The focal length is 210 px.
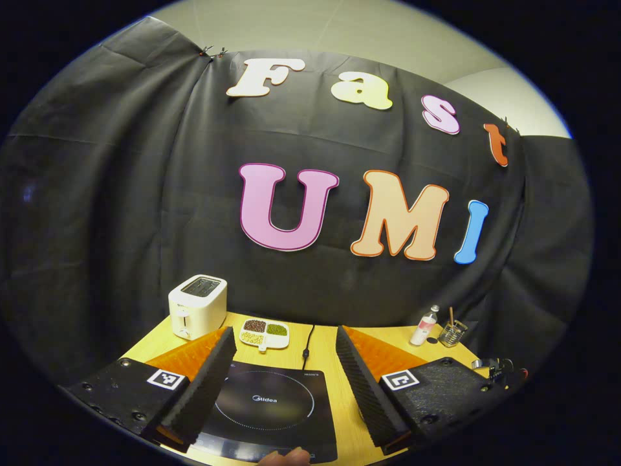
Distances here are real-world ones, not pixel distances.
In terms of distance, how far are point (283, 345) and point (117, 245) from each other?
59.5cm

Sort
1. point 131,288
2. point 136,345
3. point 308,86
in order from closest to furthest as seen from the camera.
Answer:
point 136,345, point 131,288, point 308,86

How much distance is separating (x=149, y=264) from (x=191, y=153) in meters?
0.447

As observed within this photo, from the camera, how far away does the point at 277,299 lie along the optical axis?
0.643 m

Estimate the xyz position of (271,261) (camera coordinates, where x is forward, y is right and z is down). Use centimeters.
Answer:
(61.9, -11.9, 10.1)

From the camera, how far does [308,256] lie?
0.623m

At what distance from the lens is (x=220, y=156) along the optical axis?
22.45 inches

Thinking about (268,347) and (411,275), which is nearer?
(268,347)

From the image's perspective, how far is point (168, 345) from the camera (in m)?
0.352

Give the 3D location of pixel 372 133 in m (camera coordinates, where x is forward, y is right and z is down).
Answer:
(0.576, 0.210, -0.361)

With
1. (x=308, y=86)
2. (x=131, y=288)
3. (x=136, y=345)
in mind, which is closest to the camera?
(x=136, y=345)

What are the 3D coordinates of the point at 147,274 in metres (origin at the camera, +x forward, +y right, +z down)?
(0.510, -0.527, 0.155)

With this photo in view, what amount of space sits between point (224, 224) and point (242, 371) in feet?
1.553

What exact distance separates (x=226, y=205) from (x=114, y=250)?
0.395 meters

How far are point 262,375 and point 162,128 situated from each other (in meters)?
0.871

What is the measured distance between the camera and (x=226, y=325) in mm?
538

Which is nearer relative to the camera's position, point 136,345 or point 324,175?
point 136,345

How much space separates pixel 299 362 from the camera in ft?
1.473

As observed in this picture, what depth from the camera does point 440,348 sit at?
21.79 inches

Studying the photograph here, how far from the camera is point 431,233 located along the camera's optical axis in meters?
0.625

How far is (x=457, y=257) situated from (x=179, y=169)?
42.53 inches

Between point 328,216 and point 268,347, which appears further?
point 328,216

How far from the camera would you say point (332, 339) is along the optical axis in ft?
1.934
